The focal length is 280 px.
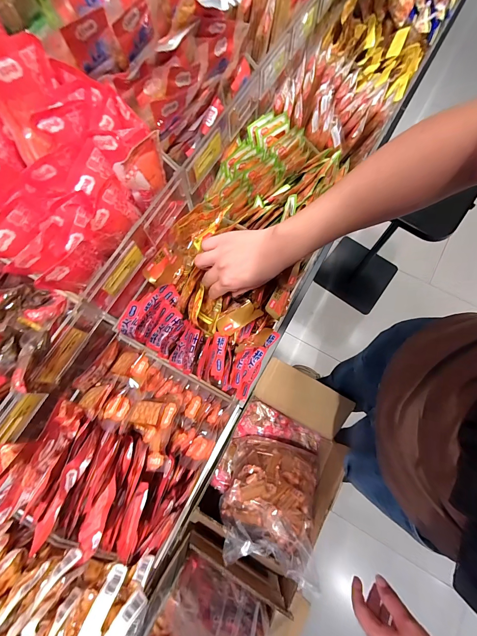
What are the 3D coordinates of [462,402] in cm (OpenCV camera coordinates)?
(24.5, 9.2, 30.7)

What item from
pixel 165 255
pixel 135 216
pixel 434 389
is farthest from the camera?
pixel 165 255

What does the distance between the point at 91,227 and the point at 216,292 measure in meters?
0.185

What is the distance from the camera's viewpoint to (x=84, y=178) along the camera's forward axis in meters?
0.331

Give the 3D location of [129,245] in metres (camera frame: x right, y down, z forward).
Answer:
(-0.155, -0.104, 0.402)

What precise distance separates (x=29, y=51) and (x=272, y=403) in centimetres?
88.0

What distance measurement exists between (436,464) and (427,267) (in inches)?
54.25

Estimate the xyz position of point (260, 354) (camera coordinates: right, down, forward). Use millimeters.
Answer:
(36, 60, 467)

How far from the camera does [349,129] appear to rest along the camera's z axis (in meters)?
0.585

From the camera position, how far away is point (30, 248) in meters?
0.302

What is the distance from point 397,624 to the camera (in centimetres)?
35.4

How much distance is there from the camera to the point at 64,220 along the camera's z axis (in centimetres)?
31.8

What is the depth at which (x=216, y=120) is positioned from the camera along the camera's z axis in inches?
17.32

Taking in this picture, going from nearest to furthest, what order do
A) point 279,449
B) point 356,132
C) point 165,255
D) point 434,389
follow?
1. point 434,389
2. point 165,255
3. point 356,132
4. point 279,449

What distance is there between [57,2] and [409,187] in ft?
1.669

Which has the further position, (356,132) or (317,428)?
(317,428)

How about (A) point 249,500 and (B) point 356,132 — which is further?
(A) point 249,500

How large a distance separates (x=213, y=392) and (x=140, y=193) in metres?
0.321

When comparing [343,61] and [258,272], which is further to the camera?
[343,61]

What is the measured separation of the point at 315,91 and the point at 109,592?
3.081 ft

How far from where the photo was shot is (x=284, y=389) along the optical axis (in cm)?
86.7

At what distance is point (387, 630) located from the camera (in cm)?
35.4

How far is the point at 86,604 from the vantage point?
364mm
